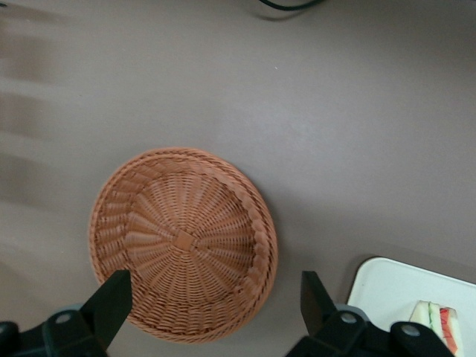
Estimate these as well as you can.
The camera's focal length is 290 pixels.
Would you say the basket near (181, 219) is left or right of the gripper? left
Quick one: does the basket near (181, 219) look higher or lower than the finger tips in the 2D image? higher
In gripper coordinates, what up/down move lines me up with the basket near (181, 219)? 2.2 in down
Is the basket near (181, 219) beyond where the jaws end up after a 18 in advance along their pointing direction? no
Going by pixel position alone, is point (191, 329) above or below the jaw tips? below
